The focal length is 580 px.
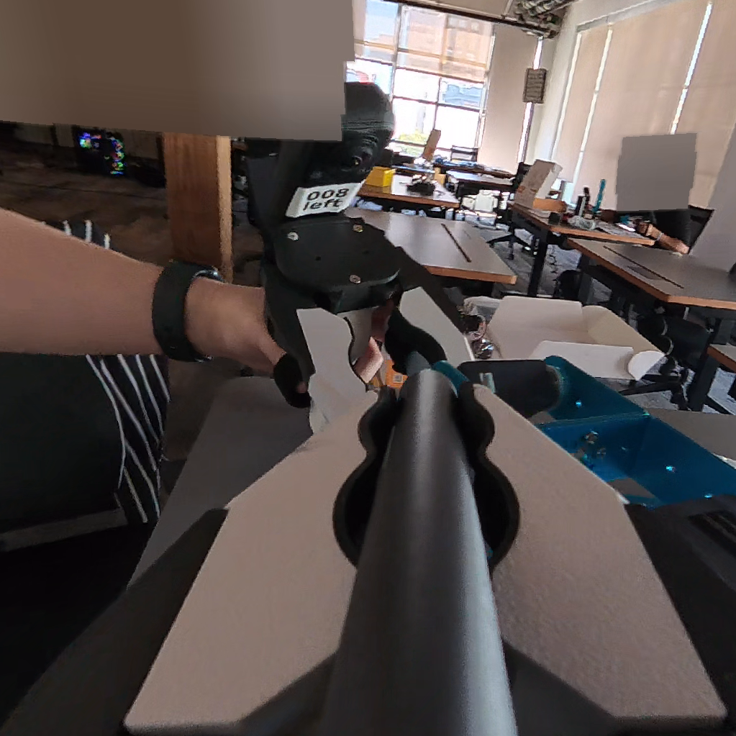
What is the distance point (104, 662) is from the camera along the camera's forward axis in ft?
0.232

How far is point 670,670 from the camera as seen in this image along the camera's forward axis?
0.199ft

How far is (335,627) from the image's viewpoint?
0.235 ft

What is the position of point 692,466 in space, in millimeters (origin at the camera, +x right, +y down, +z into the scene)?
(106, 33, 173)

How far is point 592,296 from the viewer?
4.055 m

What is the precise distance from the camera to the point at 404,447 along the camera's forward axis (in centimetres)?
10.6

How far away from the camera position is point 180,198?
3356 millimetres

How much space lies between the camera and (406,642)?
0.059m

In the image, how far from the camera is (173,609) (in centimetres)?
7.7

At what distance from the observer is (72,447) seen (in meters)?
1.053
